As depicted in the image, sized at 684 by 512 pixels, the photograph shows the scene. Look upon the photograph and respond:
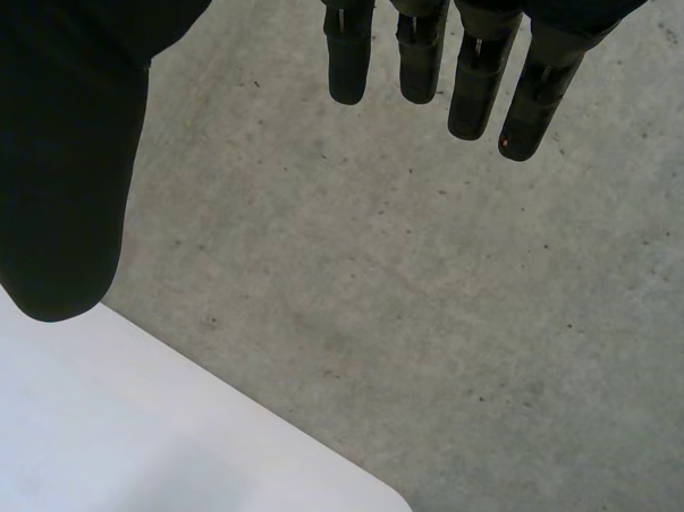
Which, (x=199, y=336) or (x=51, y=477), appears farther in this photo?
(x=199, y=336)

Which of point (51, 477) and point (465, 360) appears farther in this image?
point (465, 360)

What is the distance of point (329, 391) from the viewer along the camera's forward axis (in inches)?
28.68

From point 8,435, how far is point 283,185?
17.84 inches

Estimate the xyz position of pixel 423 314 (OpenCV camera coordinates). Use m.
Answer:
(0.128, 0.092, 0.709)

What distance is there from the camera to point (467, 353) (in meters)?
0.716

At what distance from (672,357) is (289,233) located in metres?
0.633

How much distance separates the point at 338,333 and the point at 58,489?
16.58 inches

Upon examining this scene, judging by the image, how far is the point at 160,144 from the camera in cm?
68.2

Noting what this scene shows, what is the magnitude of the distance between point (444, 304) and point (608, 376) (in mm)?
290

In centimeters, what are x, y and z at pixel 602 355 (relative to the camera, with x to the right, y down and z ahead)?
(41.3, 15.7, 71.2)

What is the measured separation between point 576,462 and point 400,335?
0.363 meters

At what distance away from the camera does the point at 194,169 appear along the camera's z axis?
0.686 meters

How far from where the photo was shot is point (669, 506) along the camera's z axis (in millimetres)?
742

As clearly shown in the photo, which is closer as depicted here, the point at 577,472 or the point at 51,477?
the point at 51,477

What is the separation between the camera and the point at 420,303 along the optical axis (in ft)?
2.319

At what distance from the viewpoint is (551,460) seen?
2.415ft

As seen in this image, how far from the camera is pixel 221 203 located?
0.692 metres

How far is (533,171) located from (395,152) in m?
0.210

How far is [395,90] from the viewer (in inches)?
26.20

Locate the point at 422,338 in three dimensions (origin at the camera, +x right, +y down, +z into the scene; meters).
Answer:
(0.128, 0.131, 0.714)
